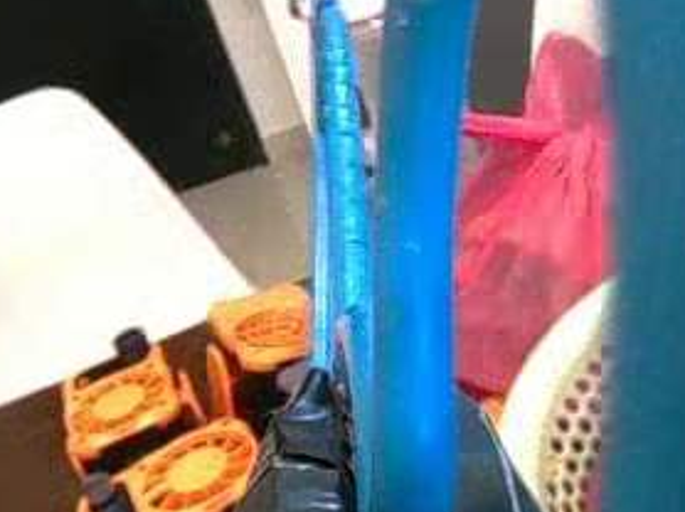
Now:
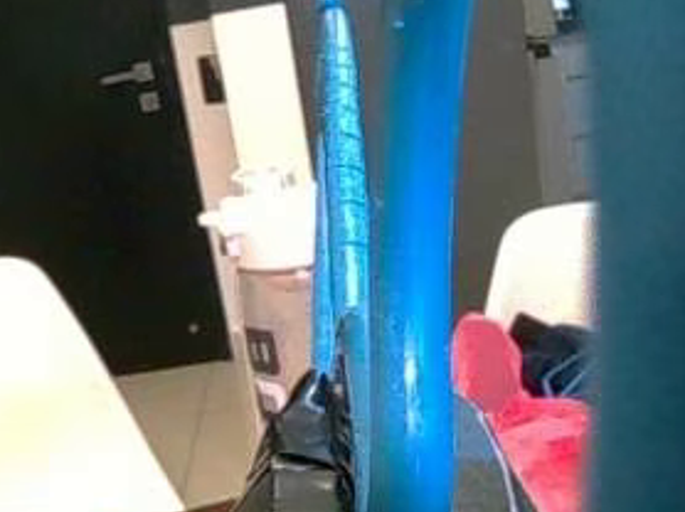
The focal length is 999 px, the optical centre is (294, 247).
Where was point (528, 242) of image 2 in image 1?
out of view
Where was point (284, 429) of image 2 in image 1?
on the gripper
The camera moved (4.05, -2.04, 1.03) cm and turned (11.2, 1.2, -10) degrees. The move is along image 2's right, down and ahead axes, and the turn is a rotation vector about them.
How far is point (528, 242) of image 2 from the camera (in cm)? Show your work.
Match in image 1: out of view, so can't triangulate
Estimated depth ≈ 110.5 cm
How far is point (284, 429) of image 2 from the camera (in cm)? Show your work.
Match in image 1: it moves with the camera, so can't triangulate
Estimated depth ≈ 8.6 cm
